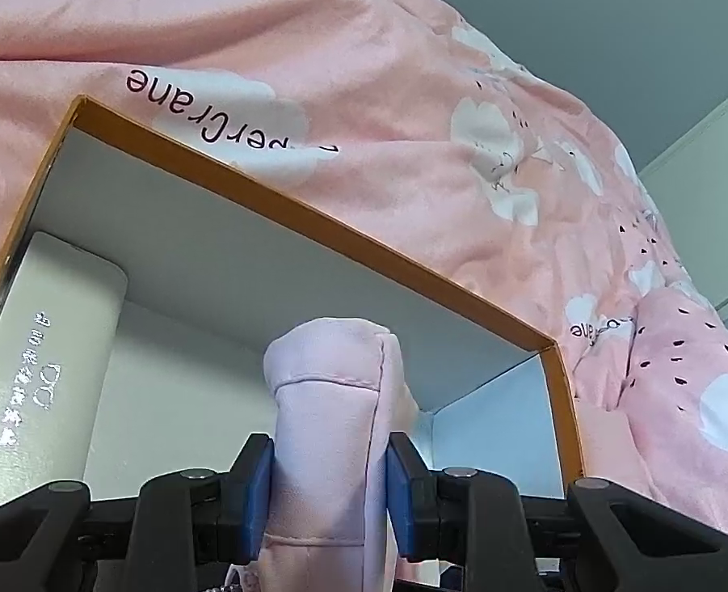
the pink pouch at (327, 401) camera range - 147 millimeters
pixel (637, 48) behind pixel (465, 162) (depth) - 1536 millimeters
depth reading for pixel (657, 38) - 2076 millimeters
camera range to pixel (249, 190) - 258 millimeters
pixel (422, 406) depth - 417 millimeters
